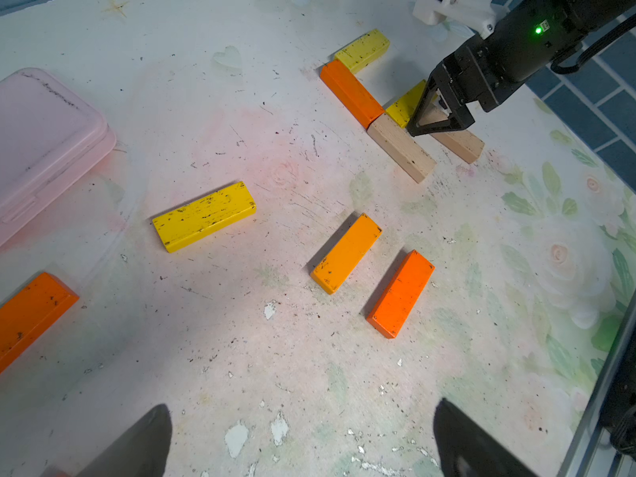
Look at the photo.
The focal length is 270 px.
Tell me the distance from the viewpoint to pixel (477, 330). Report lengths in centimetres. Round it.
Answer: Around 29 cm.
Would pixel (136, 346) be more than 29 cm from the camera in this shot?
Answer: No
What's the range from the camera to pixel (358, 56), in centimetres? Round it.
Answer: Looks like 36 cm.
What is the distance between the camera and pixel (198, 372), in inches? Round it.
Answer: 8 in.
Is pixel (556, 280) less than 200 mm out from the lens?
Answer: No
